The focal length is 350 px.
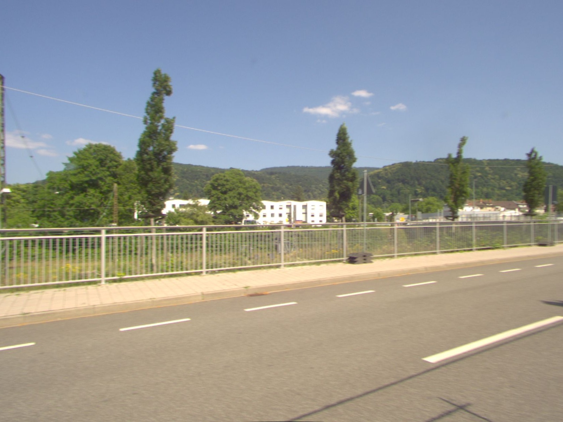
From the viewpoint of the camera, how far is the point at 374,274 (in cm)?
955

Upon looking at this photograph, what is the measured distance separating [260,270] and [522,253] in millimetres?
11638

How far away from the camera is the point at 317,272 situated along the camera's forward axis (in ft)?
32.2

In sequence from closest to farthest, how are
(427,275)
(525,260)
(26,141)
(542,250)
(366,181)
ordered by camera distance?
(427,275) → (366,181) → (525,260) → (542,250) → (26,141)

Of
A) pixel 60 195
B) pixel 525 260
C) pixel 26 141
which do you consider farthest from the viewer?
pixel 60 195

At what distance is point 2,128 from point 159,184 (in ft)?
48.7

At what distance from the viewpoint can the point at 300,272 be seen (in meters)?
9.68

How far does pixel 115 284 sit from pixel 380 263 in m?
7.86

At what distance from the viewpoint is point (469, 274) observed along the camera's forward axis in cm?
982

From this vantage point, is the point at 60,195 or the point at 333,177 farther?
the point at 60,195

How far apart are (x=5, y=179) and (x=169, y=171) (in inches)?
584

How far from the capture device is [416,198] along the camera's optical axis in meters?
39.3

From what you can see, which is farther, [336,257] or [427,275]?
[336,257]

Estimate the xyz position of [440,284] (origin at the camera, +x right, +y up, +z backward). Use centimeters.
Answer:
(390, -172, -838)

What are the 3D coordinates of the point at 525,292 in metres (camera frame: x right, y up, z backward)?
(5.03, -1.62, -7.04)

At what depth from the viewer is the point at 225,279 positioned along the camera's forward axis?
28.4ft

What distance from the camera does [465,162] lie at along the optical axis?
55.3ft

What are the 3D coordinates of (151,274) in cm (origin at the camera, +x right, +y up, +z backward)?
(-328, -153, -870)

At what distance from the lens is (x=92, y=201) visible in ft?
245

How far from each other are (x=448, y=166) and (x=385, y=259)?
761 centimetres

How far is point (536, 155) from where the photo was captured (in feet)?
67.1

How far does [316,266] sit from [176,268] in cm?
447
